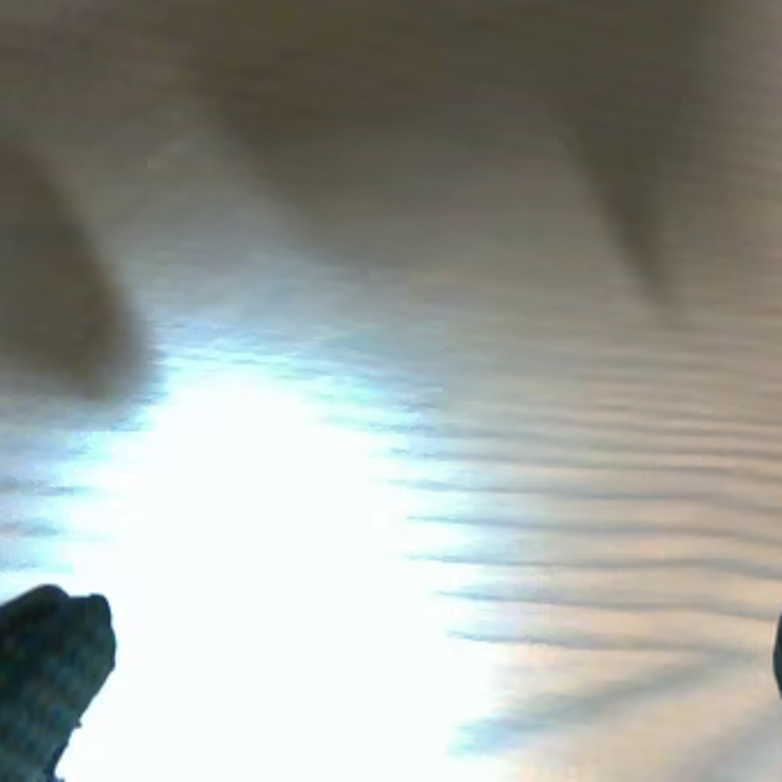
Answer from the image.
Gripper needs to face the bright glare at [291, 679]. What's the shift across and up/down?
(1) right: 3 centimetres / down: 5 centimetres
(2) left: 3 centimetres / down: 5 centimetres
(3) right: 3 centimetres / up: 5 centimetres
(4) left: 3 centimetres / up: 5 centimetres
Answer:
2
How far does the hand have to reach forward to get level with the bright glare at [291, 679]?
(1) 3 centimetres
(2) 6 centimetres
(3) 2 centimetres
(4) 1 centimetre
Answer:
1
